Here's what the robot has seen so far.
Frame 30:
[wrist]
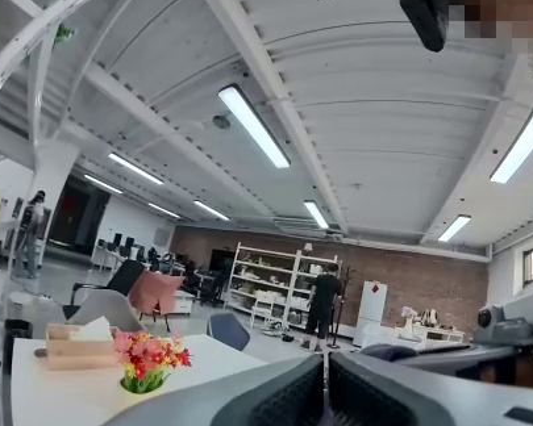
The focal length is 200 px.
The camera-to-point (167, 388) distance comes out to 42.3 centimeters.
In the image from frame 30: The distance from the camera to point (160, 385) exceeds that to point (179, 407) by 26.2 centimeters.
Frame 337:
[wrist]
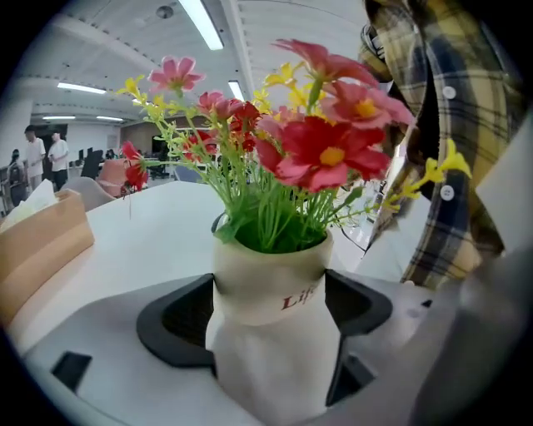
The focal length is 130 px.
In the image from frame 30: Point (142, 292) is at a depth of 242.1 centimeters.
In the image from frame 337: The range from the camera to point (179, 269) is 14.0 centimeters.
